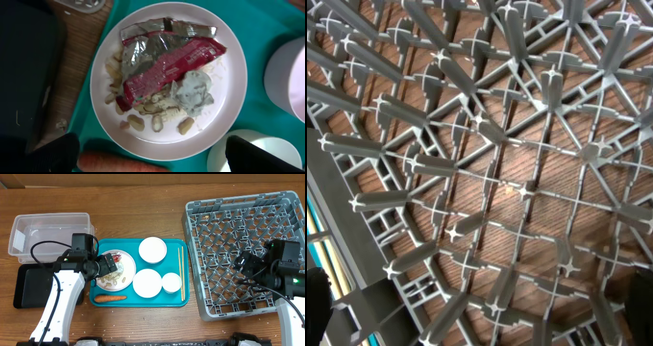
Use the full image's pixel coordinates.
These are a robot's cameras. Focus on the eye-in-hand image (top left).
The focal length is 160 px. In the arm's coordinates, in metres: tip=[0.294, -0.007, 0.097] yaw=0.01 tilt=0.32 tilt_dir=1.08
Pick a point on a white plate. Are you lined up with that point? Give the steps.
White plate: at (229, 100)
Where the gripper would land: (140, 102)
Error right in the picture ≈ 0.118 m
Error up in the picture ≈ -0.003 m
Picture right, in the arm's axes = (cos(yaw), sin(yaw)) = (cos(0.01), sin(0.01)) = (1.000, 0.010)
Picture up, in the arm's axes = (-sin(yaw), cos(yaw)) = (-0.010, 1.000)
Move = error right * picture right + error up * picture up = 0.118 * (1.000, 0.010) + (-0.003) * (-0.010, 1.000) = (0.118, -0.002) m
Target = tip + move = (0.294, -0.007) + (0.118, -0.002) = (0.412, -0.009) m
Length of the move = sqrt(0.118^2 + (-0.002)^2) = 0.118 m
Lined up (within 0.02 m)? 0.118 >= 0.02, so no
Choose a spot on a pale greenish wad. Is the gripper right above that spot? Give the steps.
Pale greenish wad: at (192, 93)
Where the gripper would land: (140, 102)
Error right in the picture ≈ 0.044 m
Error up in the picture ≈ 0.019 m
Picture right, in the arm's axes = (cos(yaw), sin(yaw)) = (cos(0.01), sin(0.01)) = (1.000, 0.010)
Picture up, in the arm's axes = (-sin(yaw), cos(yaw)) = (-0.010, 1.000)
Move = error right * picture right + error up * picture up = 0.044 * (1.000, 0.010) + 0.019 * (-0.010, 1.000) = (0.044, 0.019) m
Target = tip + move = (0.294, -0.007) + (0.044, 0.019) = (0.338, 0.012) m
Length of the move = sqrt(0.044^2 + 0.019^2) = 0.048 m
Lined up (within 0.02 m)? 0.048 >= 0.02, so no
